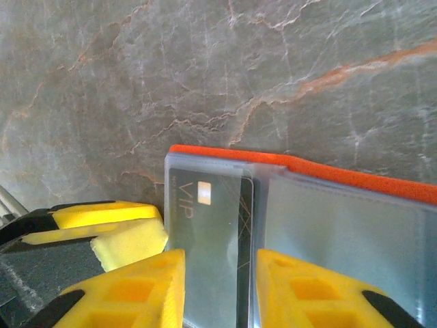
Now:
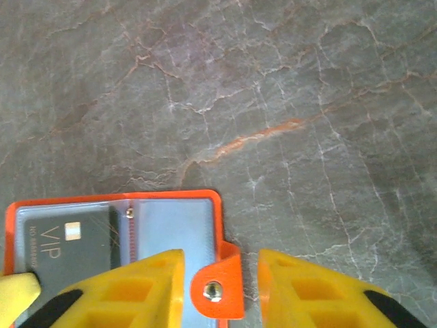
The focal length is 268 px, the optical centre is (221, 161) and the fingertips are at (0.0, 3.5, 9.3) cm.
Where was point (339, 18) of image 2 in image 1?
out of view
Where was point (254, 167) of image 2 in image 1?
[361, 115]
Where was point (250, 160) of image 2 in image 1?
[356, 104]
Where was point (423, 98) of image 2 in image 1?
out of view
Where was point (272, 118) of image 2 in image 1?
[409, 33]
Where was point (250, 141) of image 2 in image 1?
[361, 72]
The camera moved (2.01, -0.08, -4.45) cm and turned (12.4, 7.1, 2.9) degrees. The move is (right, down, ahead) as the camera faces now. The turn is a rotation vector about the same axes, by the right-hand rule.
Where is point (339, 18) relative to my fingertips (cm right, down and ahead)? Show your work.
Match in image 1: out of view, so can't triangulate
Estimated depth ≈ 13.0 cm
Right of the camera = (x - centre x) * depth / focal length = (339 - 221) * 13.0 / 268 = 5.7 cm
Down from the camera = (y - centre y) * depth / focal length = (18 - 161) * 13.0 / 268 = -6.9 cm
Offset = (right, down, depth) - fingertips = (5.7, -6.9, 13.0) - (0.0, 3.5, 9.3) = (5.7, -10.4, 3.7) cm
Between the fingers? no
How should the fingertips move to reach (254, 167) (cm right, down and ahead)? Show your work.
Match in image 1: (361, 115)
Lens distortion: small
With the camera's turn undone = (361, 115) rotated by (-12.4, -7.1, -2.9) degrees = (318, 169)
Disparity in x = 318 - 254 = 64 px
Pixels from centre = 318 - 221 = 97 px
Depth = (focal length * move right - pixels from centre * move ahead) / disparity = (268 * 2.01 - 97 * (-4.45)) / 64 = (538.68 - (-431.65)) / 64 = 970.33 / 64 = 15.2 cm
Right of the camera = (x - centre x) * depth / focal length = (254 - 221) * 15.2 / 268 = 1.9 cm
Down from the camera = (y - centre y) * depth / focal length = (167 - 161) * 15.2 / 268 = 0.3 cm
Offset = (right, down, depth) - fingertips = (1.9, 0.3, 15.2) - (0.0, 3.5, 9.3) = (1.9, -3.2, 5.9) cm
Between the fingers? no
